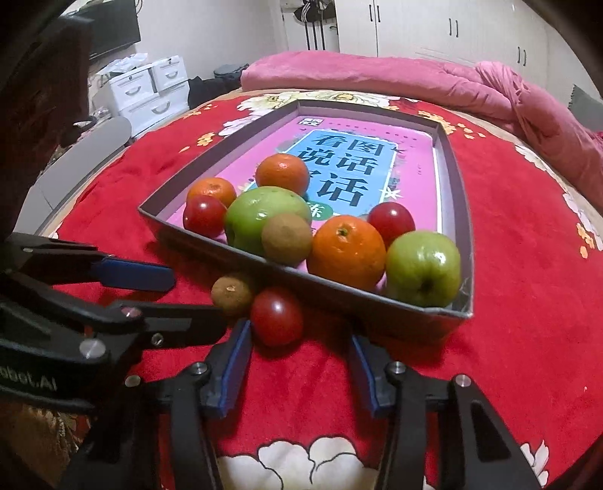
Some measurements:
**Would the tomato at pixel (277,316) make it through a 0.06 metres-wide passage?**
Yes

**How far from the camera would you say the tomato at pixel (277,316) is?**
107 millimetres, roughly.

